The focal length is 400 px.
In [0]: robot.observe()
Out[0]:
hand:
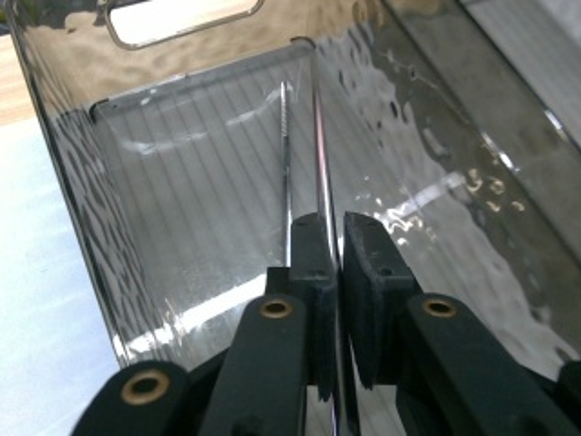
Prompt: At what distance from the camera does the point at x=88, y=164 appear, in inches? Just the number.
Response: 7.0

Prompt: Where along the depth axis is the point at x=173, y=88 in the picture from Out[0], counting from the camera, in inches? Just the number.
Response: 9.7

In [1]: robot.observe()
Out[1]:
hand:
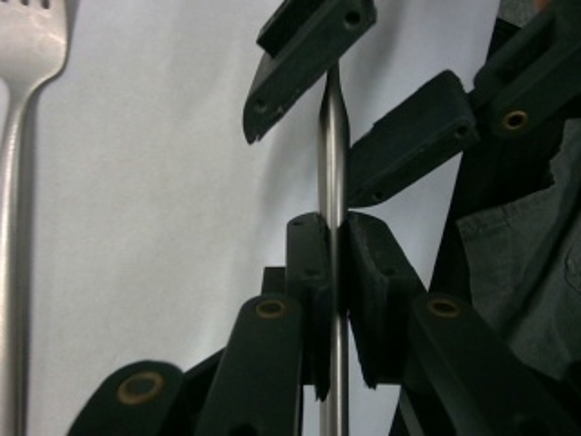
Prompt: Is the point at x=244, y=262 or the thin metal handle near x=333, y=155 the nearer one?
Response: thin metal handle near x=333, y=155

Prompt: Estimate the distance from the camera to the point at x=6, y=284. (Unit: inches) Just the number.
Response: 4.9

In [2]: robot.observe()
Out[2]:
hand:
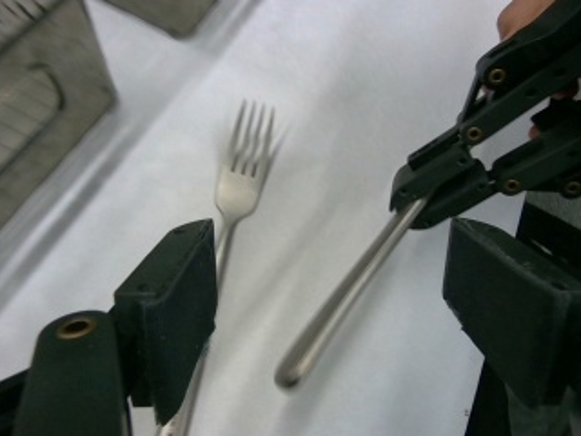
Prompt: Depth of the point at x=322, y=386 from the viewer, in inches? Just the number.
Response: 7.6

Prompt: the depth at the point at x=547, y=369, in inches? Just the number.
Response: 2.6

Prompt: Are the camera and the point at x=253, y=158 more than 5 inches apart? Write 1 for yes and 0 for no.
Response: 1

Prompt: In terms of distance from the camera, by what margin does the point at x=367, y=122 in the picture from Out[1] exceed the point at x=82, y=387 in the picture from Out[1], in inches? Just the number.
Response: 0.9

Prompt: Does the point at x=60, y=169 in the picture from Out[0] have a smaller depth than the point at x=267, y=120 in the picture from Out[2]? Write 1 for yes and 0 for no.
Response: 1

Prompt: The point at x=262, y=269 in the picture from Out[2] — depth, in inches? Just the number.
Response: 8.2

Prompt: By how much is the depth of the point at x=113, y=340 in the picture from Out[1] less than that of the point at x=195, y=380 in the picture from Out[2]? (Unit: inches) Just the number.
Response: 2.1

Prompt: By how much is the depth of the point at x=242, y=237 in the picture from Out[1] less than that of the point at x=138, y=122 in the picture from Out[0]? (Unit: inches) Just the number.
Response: 3.8

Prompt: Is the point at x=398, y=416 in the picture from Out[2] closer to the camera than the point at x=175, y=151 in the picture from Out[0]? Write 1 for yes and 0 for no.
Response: 1

